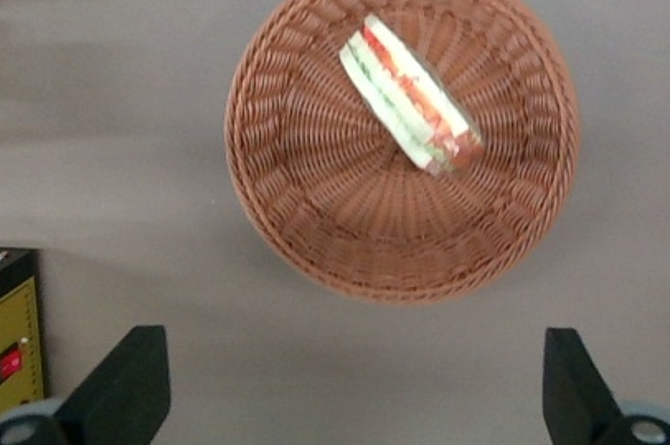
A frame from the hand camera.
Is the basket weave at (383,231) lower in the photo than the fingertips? no
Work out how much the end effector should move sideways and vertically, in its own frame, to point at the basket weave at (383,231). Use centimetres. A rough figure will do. left by 1 cm and down by 11 cm
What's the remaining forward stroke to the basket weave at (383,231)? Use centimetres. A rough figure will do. 41 cm
